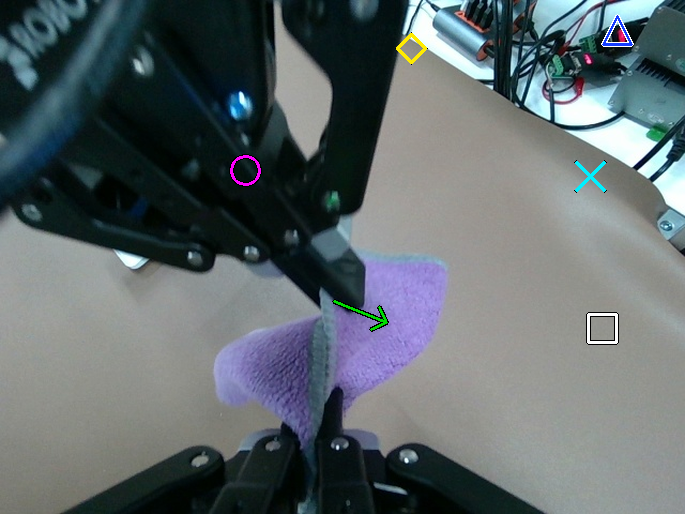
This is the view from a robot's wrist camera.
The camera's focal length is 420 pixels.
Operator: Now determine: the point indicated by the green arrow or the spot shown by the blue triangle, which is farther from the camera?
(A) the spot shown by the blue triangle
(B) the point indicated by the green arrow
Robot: (A) the spot shown by the blue triangle
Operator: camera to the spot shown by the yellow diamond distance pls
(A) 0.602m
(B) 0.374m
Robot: (A) 0.602m
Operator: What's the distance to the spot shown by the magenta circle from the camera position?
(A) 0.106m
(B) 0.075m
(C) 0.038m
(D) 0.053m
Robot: (A) 0.106m
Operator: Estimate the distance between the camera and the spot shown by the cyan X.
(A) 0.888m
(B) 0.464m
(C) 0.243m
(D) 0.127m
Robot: (B) 0.464m
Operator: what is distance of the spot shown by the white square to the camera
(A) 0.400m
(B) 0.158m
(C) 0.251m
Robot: (A) 0.400m
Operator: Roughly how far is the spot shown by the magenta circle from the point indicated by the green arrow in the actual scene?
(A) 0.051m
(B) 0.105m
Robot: (B) 0.105m
